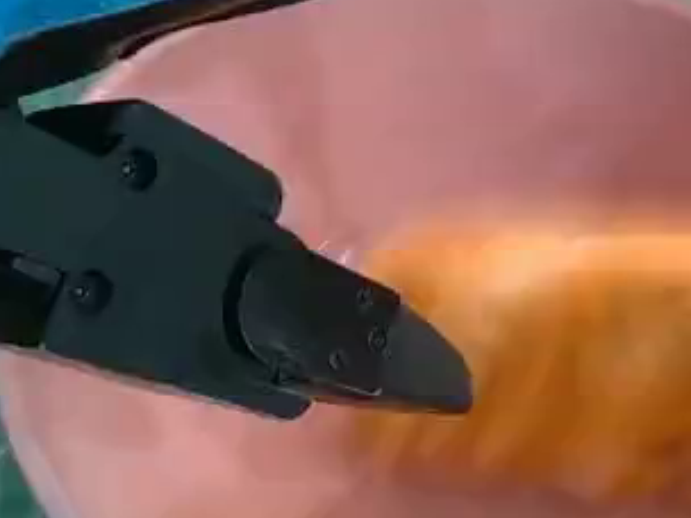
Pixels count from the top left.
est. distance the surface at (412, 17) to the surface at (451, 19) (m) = 0.010
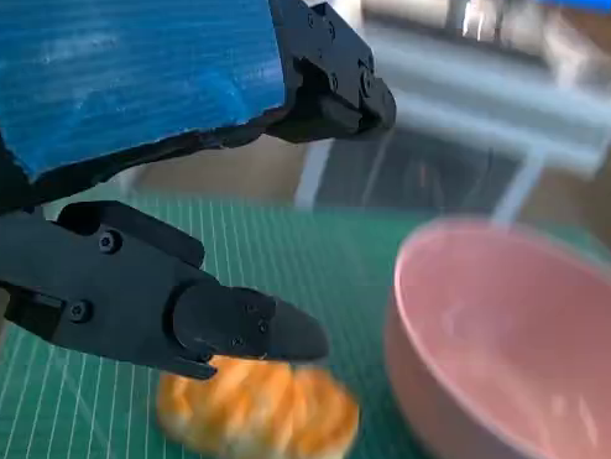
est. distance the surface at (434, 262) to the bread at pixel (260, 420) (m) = 0.158
